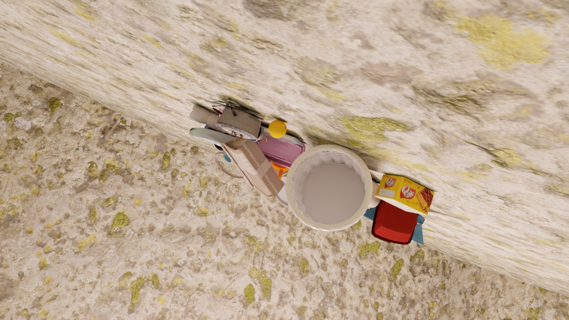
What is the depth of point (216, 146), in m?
1.281
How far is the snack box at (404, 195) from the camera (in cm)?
98.8
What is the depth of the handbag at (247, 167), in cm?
111.3
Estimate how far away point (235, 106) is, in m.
0.950
